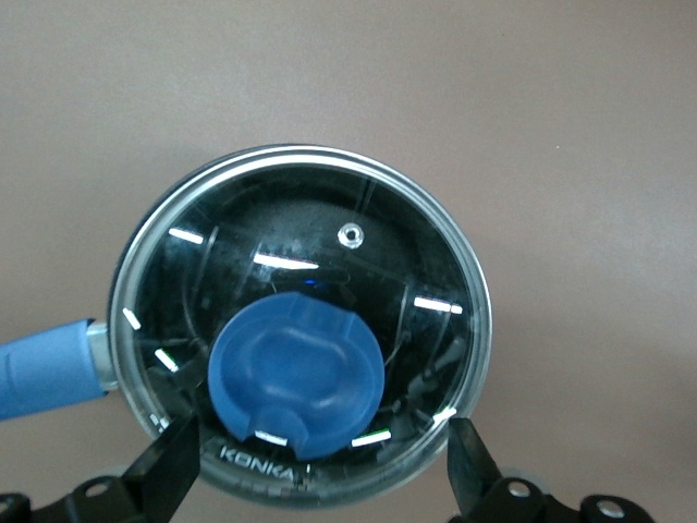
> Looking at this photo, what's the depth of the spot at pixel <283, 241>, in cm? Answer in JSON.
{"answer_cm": 19.1}
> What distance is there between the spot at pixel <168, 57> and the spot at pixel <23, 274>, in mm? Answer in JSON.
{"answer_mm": 163}
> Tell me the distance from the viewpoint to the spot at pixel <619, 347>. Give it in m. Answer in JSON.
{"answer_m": 0.316}
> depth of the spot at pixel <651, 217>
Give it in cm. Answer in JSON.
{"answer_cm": 30.1}
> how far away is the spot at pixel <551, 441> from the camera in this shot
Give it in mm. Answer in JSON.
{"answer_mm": 323}
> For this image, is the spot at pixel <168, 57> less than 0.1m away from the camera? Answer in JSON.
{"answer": false}
